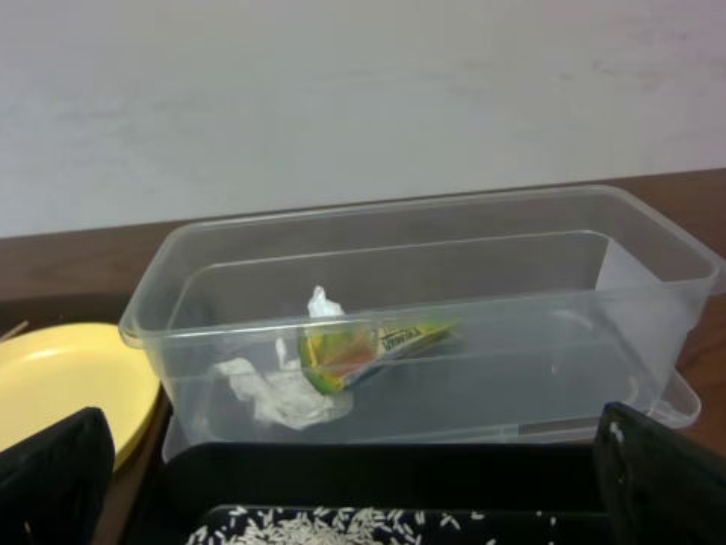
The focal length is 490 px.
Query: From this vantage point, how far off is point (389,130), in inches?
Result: Point (389,130) sits about 22.9 inches away.
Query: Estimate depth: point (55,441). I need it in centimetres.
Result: That's 8.0 centimetres.
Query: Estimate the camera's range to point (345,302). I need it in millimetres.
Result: Looks like 384 millimetres.
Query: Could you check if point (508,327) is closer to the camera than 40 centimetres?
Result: Yes
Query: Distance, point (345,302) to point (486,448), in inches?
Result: approx 6.6 inches
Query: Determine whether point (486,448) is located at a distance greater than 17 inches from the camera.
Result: No
